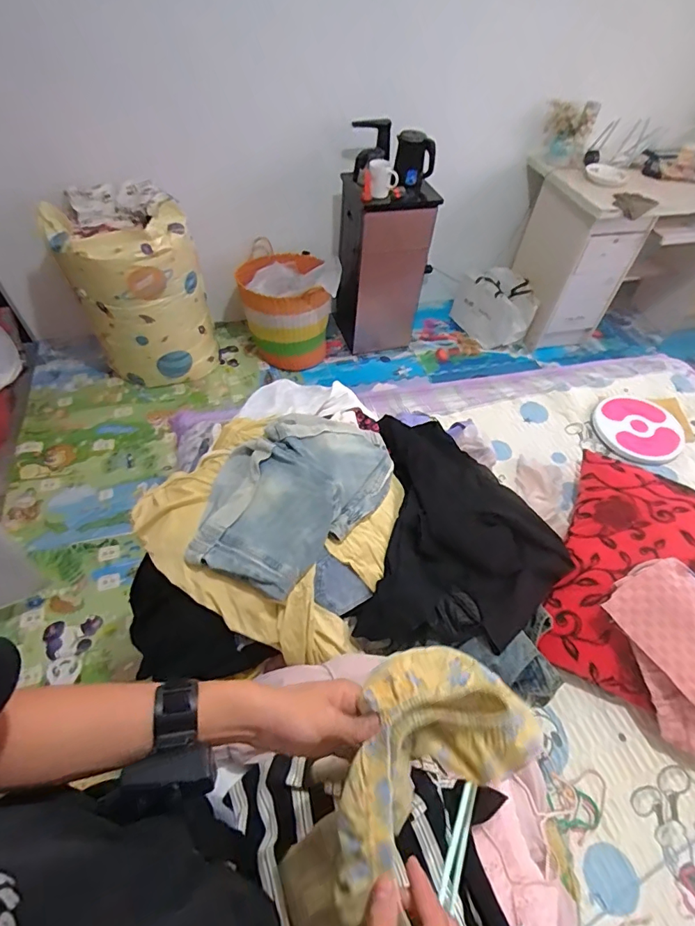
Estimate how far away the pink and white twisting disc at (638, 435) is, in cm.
144.8
